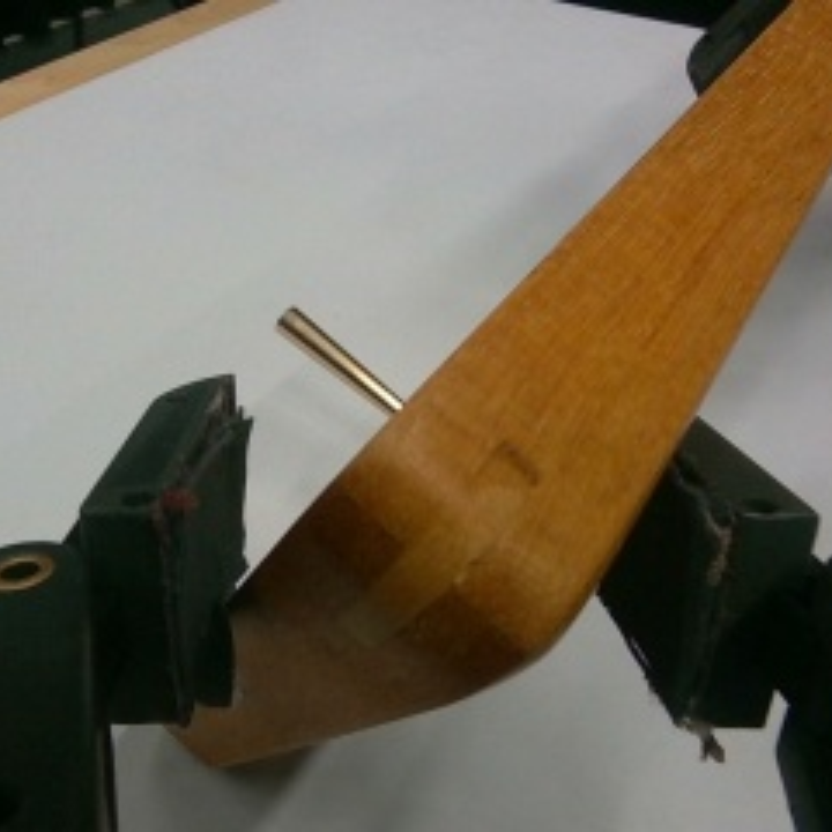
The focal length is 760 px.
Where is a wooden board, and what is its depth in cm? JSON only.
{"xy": [428, 580], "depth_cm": 6.4}
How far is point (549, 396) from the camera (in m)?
0.073
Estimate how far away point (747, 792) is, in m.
0.146
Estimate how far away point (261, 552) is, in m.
0.188
